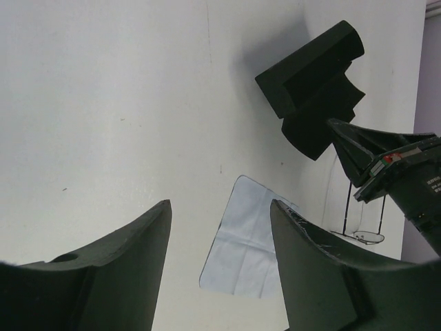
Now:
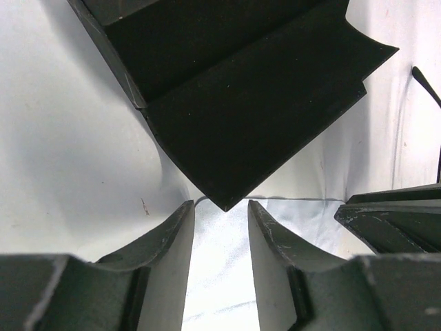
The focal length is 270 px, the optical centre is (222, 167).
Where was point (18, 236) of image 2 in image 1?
[179, 159]
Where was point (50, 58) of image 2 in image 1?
[211, 95]
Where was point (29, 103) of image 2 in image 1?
[200, 108]
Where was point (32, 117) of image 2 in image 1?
[200, 114]
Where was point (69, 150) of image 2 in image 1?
[206, 132]
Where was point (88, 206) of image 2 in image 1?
[203, 158]
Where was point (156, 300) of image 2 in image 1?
on the gripper
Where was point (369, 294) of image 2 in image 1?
on the gripper
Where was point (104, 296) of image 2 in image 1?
on the gripper
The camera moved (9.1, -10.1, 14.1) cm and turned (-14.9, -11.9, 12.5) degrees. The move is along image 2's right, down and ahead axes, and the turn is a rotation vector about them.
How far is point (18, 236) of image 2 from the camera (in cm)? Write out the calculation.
Match in image 1: (179, 159)
Lens distortion: small
Without the rotation = (179, 159) rotated by (14.9, 11.9, -12.5) degrees = (226, 91)
Parallax in x = 226 - 18 = 208 px
Pixels from centre = 226 - 222 = 4 px
Depth = (focal length * move right - pixels from centre * move ahead) / parallax = (270 * 9.1 - 4 * 14.1) / 208 = (2457 - 56.4) / 208 = 2400.6 / 208 = 11.5 cm
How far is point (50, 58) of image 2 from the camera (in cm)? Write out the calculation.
Match in image 1: (211, 95)
Lens distortion: small
Without the rotation = (211, 95) rotated by (14.9, 11.9, -12.5) degrees = (244, 10)
Parallax in x = 244 - 50 = 194 px
Pixels from centre = 244 - 222 = 22 px
Depth = (focal length * move right - pixels from centre * move ahead) / parallax = (270 * 9.1 - 22 * 14.1) / 194 = (2457 - 310.2) / 194 = 2146.8 / 194 = 11.1 cm
